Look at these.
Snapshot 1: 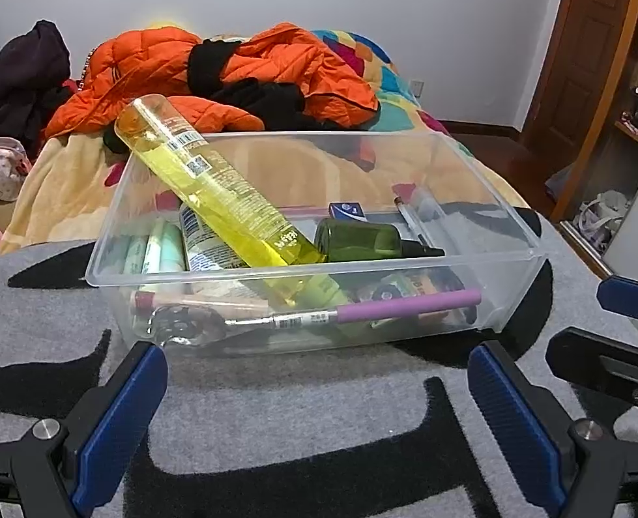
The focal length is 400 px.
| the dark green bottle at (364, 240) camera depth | 0.256 m |
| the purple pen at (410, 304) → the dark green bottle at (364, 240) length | 0.053 m |
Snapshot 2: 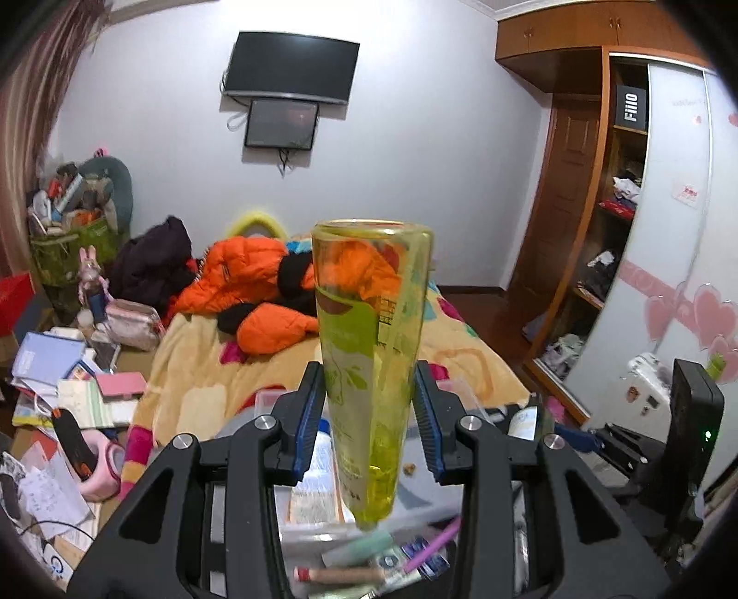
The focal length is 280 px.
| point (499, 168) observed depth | 1.950 m |
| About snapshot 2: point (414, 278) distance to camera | 0.091 m |
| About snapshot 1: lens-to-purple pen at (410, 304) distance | 0.228 m |
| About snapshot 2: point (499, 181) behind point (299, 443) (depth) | 1.933 m |
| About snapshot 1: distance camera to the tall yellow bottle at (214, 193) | 0.238 m |
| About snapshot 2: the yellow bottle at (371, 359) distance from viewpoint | 0.094 m |
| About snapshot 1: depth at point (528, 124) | 2.238 m |
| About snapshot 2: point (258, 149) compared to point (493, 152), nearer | point (258, 149) |
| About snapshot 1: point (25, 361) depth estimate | 0.198 m |
